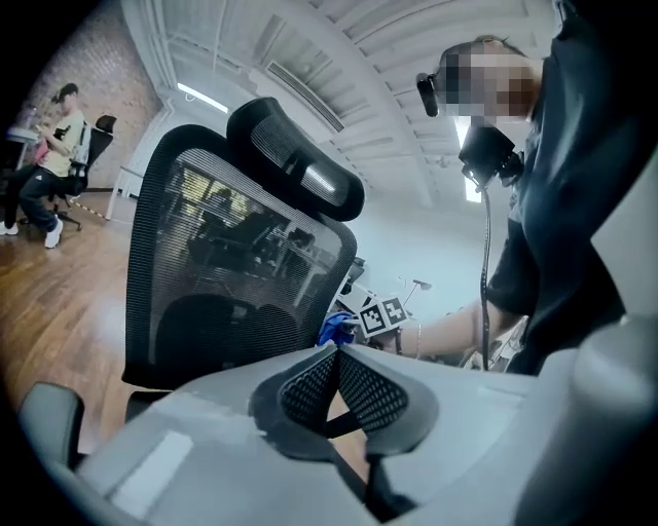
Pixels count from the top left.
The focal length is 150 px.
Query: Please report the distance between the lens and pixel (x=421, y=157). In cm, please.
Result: 185.0 cm.
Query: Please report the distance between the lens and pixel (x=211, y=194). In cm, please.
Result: 22.0 cm.
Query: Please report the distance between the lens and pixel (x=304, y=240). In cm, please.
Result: 37.7 cm.
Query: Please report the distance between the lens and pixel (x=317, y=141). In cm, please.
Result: 235.7 cm.
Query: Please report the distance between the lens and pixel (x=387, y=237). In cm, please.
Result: 317.6 cm.
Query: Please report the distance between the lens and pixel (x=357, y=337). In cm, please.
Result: 35.2 cm.
